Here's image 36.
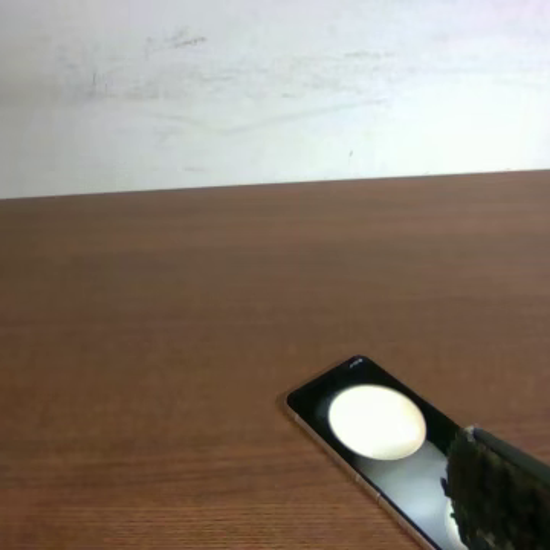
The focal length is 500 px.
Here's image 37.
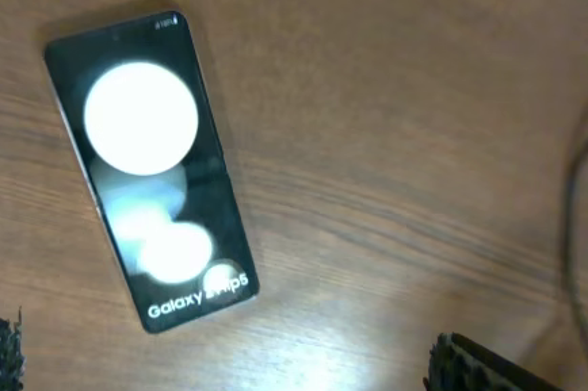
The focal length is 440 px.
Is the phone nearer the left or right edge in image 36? right
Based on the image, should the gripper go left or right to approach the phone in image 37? left
